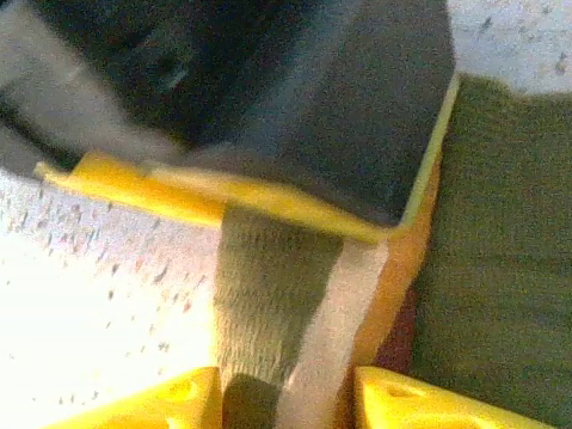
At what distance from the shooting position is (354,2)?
0.187 feet

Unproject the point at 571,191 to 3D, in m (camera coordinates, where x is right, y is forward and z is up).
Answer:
(0.067, 0.110, 0.005)

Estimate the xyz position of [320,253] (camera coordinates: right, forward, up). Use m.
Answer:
(0.007, 0.090, -0.008)

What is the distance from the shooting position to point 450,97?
0.085 meters

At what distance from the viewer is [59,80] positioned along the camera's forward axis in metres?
0.041

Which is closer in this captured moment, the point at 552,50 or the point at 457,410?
the point at 457,410

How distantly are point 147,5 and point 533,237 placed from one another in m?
0.100

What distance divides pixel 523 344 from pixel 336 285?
0.047 metres

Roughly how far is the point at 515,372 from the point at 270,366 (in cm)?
5.4

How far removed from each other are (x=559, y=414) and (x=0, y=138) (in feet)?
0.390

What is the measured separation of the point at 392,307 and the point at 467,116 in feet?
0.185

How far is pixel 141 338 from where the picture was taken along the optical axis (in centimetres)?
13.6

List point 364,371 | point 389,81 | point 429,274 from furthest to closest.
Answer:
point 429,274 > point 364,371 > point 389,81

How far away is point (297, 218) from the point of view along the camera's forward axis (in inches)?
2.88

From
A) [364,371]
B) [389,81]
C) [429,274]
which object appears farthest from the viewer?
[429,274]

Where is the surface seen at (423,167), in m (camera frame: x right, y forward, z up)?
(0.023, 0.077, 0.008)

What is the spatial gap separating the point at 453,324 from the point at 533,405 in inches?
0.89

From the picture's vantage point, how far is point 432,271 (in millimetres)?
113

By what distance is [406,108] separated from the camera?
7.0cm

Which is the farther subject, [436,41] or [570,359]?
[570,359]

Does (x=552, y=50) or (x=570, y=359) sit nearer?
(x=570, y=359)

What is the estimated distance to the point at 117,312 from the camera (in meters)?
0.142

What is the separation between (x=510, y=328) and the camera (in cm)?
10.5
